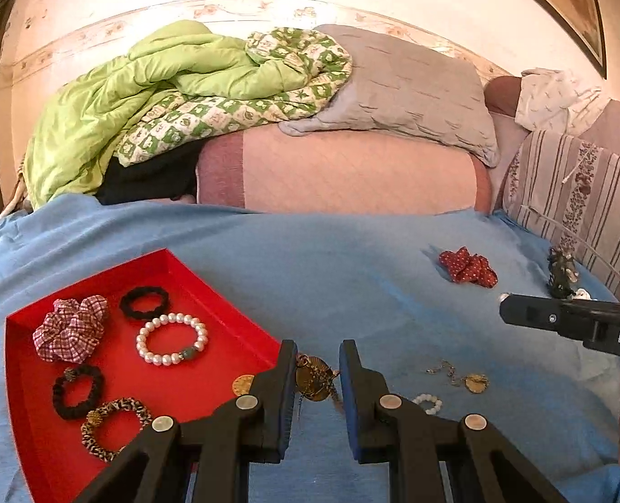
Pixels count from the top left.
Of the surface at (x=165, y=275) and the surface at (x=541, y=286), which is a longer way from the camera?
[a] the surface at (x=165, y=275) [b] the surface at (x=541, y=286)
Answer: [b] the surface at (x=541, y=286)
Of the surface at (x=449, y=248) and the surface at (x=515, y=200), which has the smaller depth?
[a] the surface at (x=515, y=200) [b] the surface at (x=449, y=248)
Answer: [b] the surface at (x=449, y=248)
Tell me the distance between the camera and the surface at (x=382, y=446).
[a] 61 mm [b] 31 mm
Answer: [a] 61 mm
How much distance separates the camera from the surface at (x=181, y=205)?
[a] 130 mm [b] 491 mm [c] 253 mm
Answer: [b] 491 mm
